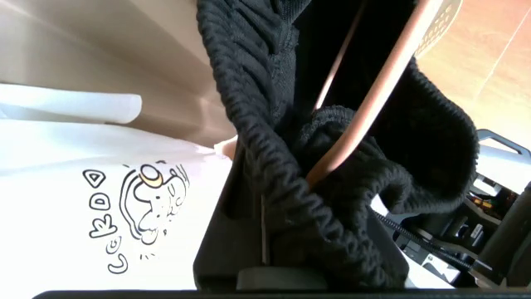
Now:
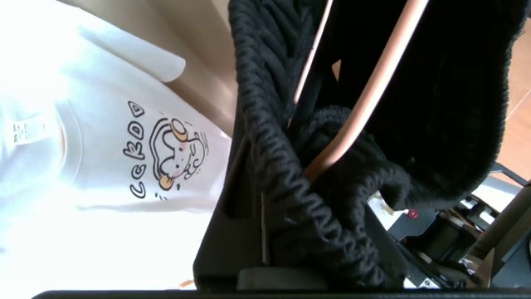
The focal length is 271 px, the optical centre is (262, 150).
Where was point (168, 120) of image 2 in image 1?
[137, 171]
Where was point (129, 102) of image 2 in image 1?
[85, 172]
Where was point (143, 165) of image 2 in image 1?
[118, 237]
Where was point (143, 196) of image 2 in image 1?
[125, 269]
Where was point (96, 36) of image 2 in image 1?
[25, 107]
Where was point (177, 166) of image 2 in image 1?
[157, 216]
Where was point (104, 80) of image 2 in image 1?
[47, 160]
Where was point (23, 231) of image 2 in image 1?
out of view
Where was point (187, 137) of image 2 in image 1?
[163, 179]
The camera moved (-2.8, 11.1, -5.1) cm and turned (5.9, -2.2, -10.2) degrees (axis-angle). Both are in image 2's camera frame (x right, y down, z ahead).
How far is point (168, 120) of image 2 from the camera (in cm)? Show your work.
In image 1: (137, 171)
Lens distortion: small
Corrected for the turn = (137, 171) rotated by (-5.9, 2.2, 10.2) degrees = (144, 177)
Disparity in y = 177 − 120 = 57 px
Pixels from centre = 177 − 150 = 27 px
Depth = (focal length × move down − pixels from centre × move ahead) / disparity = (271 × 11.1 − 27 × (-5.1)) / 57 = (3008.1 − (-137.7)) / 57 = 3145.8 / 57 = 55.2 cm
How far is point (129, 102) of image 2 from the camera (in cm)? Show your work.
In image 1: (85, 172)
Lens distortion: small
Corrected for the turn = (85, 172) rotated by (-5.9, 2.2, 10.2) degrees = (95, 169)
Disparity in y = 169 − 102 = 67 px
Pixels from centre = 169 − 150 = 19 px
Depth = (focal length × move down − pixels from centre × move ahead) / disparity = (271 × 11.1 − 19 × (-5.1)) / 67 = (3008.1 − (-96.9)) / 67 = 3105 / 67 = 46.3 cm
